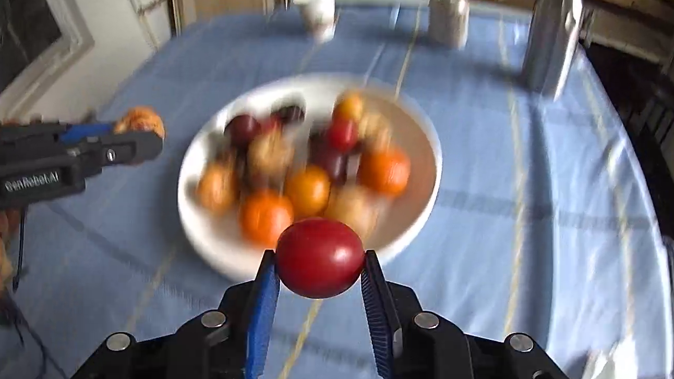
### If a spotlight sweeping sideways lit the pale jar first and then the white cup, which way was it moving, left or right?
left

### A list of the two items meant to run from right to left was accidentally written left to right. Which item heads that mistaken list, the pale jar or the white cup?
the white cup

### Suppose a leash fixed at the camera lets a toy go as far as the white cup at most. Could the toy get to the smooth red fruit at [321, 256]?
yes

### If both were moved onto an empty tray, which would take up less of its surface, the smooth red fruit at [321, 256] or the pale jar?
the smooth red fruit

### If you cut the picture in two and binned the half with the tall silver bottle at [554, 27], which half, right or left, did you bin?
right

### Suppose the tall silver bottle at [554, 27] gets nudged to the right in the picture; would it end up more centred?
no

